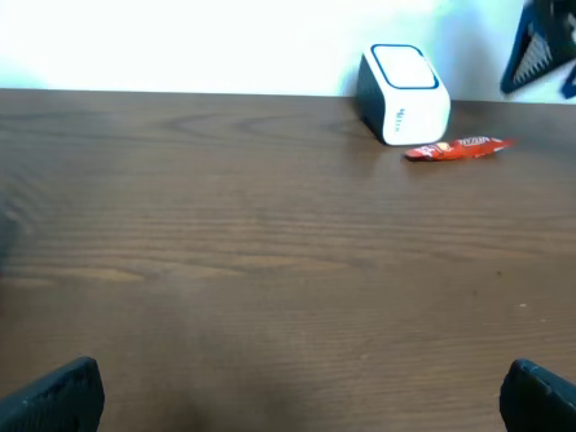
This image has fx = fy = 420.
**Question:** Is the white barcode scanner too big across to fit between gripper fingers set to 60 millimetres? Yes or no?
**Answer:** Yes

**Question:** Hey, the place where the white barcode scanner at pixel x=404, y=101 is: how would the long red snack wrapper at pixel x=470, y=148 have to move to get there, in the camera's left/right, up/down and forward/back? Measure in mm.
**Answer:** Left 86 millimetres, up 48 millimetres, back 24 millimetres

